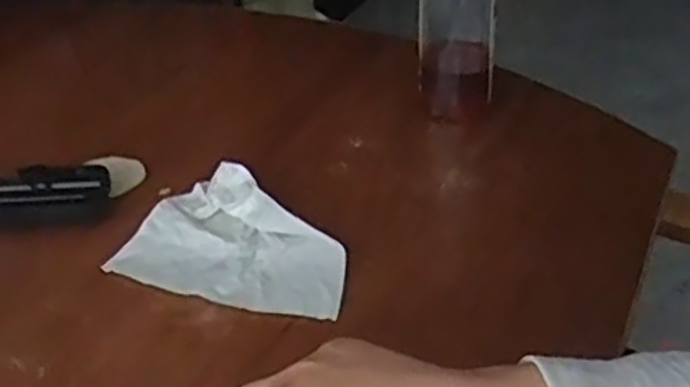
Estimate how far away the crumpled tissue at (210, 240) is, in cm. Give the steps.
Endpoints: (102, 264), (336, 320)
Actual span ≈ 16.0 cm
Apparent span = √((336 - 102)² + (320 - 264)²) = 241 px
Focal length ≈ 810 px
Distance from the camera = focal length · actual span / apparent span = 810 · 16.0 / 241 = 53.8 cm
